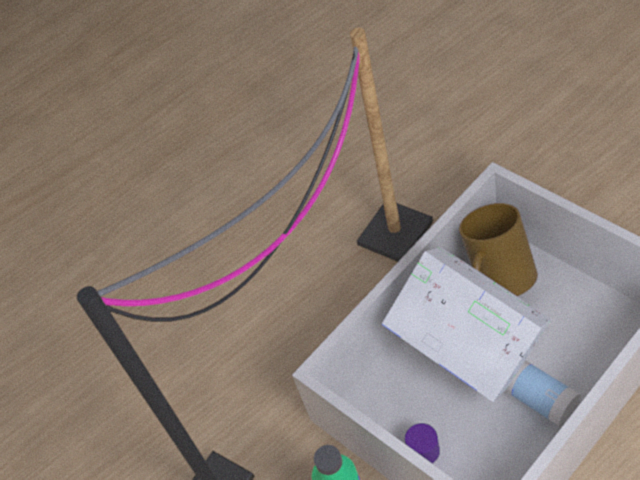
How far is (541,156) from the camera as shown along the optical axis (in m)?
1.453

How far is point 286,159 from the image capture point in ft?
5.051

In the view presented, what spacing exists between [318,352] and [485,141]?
494mm

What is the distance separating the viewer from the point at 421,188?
57.34 inches

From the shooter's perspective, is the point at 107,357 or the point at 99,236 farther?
the point at 99,236

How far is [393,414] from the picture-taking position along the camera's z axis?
124.0 centimetres

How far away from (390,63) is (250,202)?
13.81 inches

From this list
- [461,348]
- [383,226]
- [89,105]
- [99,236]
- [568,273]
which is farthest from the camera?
[89,105]

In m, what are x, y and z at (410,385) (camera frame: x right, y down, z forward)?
(0.117, 0.188, 1.260)

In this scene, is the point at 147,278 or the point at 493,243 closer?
the point at 493,243

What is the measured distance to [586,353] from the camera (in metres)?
1.244

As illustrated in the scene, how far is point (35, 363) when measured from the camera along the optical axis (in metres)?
1.389

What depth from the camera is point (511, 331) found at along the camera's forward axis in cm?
112.7

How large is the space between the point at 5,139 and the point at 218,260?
503 mm

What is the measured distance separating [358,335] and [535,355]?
233 millimetres

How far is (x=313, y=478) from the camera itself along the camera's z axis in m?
1.092

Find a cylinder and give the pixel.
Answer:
(423, 441)

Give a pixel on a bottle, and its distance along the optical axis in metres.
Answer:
(544, 393), 1.172 metres

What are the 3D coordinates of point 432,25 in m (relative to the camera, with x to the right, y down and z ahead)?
(0.192, -0.366, 1.666)
